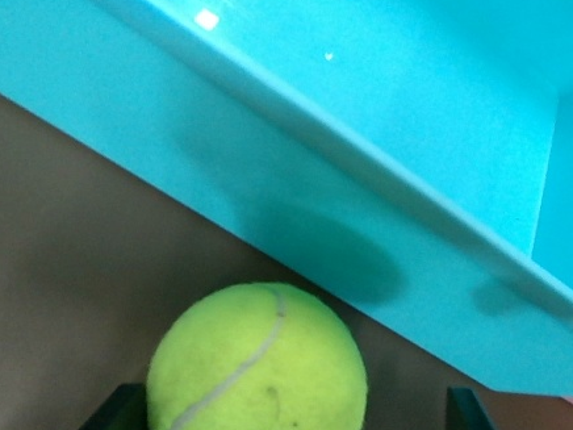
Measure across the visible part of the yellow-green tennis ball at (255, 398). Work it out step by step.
Physical size ≈ 6.3 cm
Opposite edges: (147, 398), (366, 398)
Apparent size = 366 − 147 = 219 px
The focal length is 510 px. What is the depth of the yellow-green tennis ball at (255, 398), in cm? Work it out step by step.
Distance from the camera = focal length × physical size ÷ apparent size = 510 × 6.3 ÷ 219 = 14.7 cm
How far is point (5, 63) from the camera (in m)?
0.17
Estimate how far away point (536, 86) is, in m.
0.35
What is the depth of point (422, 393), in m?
0.23
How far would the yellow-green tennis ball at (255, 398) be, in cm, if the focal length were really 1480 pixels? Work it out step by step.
Distance from the camera = focal length × physical size ÷ apparent size = 1480 × 6.3 ÷ 219 = 42.6 cm
